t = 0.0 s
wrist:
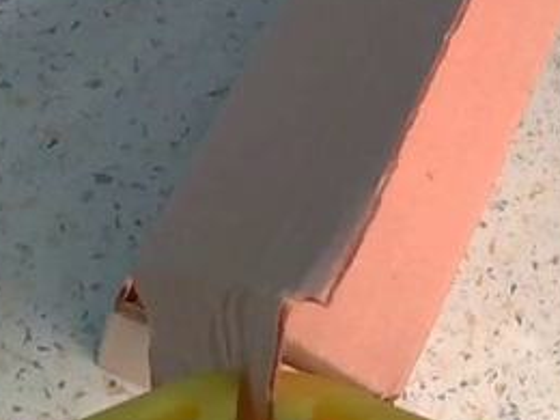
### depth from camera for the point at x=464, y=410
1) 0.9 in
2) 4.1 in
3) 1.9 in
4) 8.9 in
4

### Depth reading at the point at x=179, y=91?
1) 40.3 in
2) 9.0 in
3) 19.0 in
2

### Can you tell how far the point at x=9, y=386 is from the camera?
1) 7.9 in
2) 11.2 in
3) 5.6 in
1

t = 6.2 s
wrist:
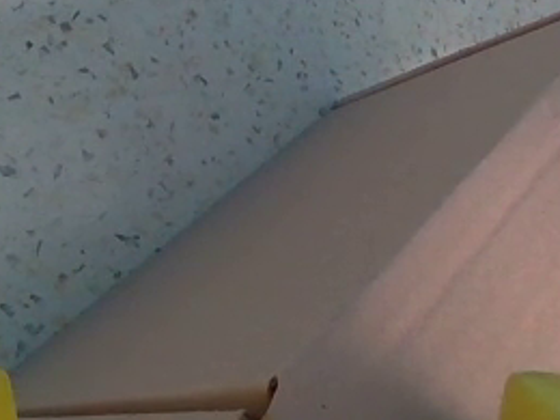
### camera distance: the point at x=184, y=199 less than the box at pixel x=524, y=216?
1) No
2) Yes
1

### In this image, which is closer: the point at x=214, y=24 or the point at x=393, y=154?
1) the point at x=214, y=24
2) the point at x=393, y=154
2

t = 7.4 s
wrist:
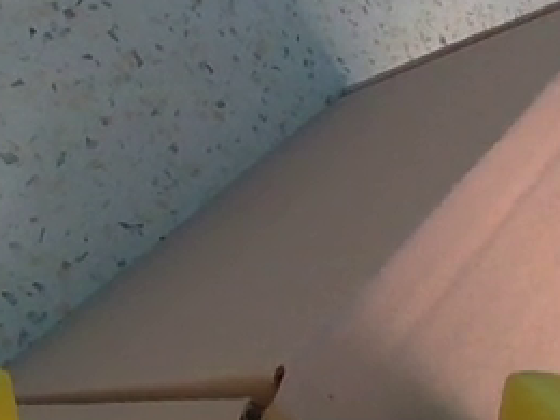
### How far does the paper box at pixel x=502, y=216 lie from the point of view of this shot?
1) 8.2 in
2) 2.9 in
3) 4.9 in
3

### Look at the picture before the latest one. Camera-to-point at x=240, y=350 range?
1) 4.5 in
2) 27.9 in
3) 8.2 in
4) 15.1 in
1

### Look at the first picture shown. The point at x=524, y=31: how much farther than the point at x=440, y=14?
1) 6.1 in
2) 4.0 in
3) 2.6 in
3

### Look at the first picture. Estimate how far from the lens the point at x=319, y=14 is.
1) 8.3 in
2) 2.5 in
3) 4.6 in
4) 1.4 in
3

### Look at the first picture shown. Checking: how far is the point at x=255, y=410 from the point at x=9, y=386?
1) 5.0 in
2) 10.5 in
1

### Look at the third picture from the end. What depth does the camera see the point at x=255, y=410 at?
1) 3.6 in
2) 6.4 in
1

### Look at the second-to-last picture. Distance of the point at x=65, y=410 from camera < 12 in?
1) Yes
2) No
1

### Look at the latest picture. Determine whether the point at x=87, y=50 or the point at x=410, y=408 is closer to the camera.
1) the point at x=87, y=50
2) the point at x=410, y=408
2

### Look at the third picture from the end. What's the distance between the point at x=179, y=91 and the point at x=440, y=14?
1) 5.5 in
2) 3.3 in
1

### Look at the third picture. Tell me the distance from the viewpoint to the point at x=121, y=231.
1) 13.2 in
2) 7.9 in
2

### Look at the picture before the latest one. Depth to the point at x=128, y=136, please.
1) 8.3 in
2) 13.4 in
1

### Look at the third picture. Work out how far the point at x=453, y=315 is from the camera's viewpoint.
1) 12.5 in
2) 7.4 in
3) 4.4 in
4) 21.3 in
3

